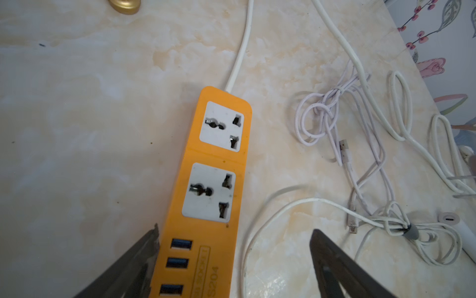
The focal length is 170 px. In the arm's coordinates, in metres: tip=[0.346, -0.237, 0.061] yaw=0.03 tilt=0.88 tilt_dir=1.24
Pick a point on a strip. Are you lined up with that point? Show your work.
Strip: at (216, 157)
Going straight down, the gripper lands at: (227, 236)
Offset right in the picture ~ -0.010 m
Offset up in the picture ~ 0.048 m
Picture right, in the arm's axes = (cos(yaw), sin(yaw)) = (cos(0.03), sin(0.03)) = (1.000, 0.030)
Picture up, in the arm's axes = (-sin(yaw), cos(yaw)) = (-0.030, 1.000)
Move = offset right * picture right + offset up * picture up = -0.010 * (1.000, 0.030) + 0.048 * (-0.030, 1.000) = (-0.011, 0.048) m
Goal = tip + move = (0.346, -0.237) + (-0.011, 0.048) = (0.335, -0.189) m
Distance to move = sqrt((-0.011)**2 + 0.048**2) = 0.049 m
Lined up (within 0.02 m)? 0.049 >= 0.02, so no
